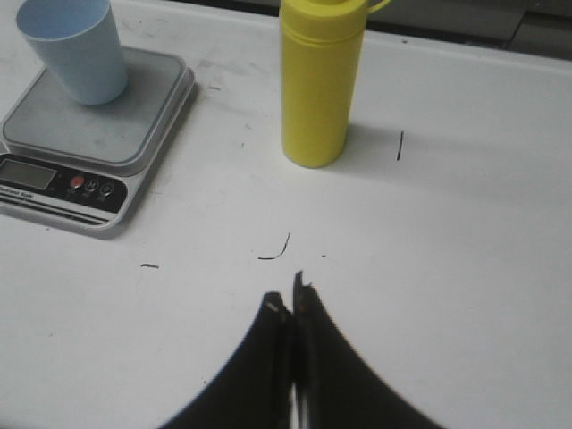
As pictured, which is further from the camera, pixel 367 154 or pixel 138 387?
pixel 367 154

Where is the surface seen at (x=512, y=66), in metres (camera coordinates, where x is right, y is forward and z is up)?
(0.260, 0.504, 0.156)

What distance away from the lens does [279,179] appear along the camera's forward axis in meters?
0.423

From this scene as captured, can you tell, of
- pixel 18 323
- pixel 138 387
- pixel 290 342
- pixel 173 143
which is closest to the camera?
pixel 290 342

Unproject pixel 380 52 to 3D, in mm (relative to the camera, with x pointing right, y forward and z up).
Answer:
(114, 519, 178)

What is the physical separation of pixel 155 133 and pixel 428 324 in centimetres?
28.8

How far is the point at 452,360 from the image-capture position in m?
0.332

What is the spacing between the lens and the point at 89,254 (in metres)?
0.380

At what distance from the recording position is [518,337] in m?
0.341

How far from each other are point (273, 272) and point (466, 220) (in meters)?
0.181

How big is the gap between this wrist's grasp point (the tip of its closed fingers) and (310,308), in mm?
19

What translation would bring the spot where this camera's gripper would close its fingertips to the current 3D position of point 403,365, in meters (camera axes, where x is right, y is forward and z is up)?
(0.087, 0.214, -0.089)

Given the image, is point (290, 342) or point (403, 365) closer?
point (290, 342)

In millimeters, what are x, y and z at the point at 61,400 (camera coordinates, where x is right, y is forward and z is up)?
(-159, 318, -141)

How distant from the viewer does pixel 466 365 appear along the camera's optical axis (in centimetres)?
33.0

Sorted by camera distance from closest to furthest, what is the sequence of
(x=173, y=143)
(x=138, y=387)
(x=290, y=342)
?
(x=290, y=342) < (x=138, y=387) < (x=173, y=143)

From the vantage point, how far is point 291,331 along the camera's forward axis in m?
0.091

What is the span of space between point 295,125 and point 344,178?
0.074 metres

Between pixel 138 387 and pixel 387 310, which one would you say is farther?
pixel 387 310

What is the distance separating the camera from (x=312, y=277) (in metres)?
0.370

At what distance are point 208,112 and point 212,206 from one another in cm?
11.8

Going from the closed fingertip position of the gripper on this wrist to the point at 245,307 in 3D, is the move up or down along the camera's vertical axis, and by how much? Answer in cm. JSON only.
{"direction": "down", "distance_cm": 5.1}

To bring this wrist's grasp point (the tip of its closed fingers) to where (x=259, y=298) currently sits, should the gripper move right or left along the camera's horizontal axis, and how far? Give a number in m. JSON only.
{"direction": "left", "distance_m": 0.022}

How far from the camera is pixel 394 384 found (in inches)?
12.73

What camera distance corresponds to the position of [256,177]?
425mm

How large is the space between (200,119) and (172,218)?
121 mm

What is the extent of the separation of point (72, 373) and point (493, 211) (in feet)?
1.228
